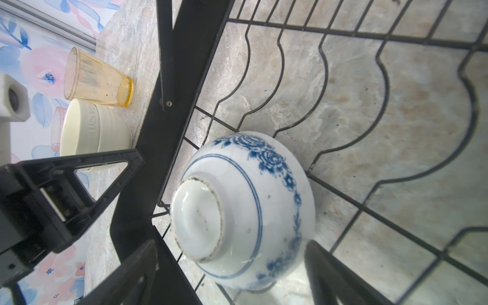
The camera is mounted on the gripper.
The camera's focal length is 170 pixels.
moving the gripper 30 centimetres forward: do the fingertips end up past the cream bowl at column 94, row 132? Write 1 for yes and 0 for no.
1
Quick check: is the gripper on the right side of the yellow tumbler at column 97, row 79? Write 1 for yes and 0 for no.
1
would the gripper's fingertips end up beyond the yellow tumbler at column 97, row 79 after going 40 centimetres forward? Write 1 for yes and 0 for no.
1
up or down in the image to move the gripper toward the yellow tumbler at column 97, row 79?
up
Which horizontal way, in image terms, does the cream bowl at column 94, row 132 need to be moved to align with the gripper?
right
